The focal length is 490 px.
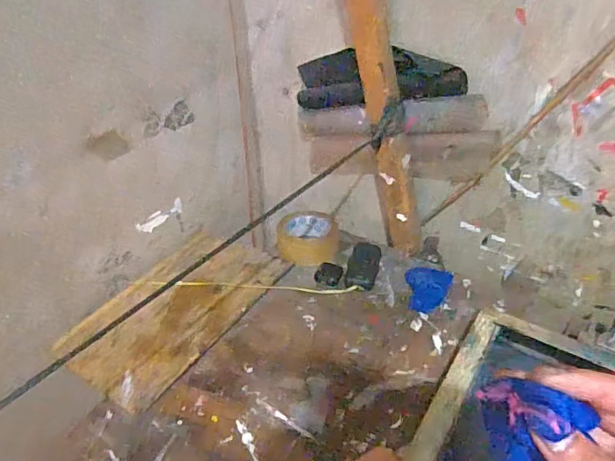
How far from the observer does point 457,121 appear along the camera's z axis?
74.1cm

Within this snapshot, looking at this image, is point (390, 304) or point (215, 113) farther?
point (215, 113)

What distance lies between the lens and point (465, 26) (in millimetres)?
676

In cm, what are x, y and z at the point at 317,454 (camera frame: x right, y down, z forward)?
(1.2, 27.1, 59.5)

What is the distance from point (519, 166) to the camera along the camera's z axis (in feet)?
2.405

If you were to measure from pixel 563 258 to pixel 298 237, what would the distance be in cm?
44.3

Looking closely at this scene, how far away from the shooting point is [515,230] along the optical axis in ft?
2.579

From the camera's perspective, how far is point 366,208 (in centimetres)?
98.8

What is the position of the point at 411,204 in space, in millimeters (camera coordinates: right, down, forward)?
(178, -44, 842)

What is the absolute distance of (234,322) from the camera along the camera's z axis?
0.777 metres

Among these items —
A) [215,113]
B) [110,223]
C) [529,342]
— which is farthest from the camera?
[215,113]

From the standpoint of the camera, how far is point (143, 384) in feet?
2.262

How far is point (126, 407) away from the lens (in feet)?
2.178

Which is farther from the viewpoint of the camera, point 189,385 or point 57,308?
point 57,308

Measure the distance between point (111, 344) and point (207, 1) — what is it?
58.9 centimetres

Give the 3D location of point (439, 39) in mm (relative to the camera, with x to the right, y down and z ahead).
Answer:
(187, -272, 697)

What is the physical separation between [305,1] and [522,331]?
2.054ft

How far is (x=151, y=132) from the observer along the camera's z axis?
85.5cm

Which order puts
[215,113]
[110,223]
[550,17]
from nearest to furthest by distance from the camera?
1. [550,17]
2. [110,223]
3. [215,113]

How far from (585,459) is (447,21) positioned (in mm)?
616

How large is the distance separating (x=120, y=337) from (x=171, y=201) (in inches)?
10.79

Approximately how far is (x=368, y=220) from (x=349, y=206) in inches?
1.86

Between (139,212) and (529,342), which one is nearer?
(529,342)
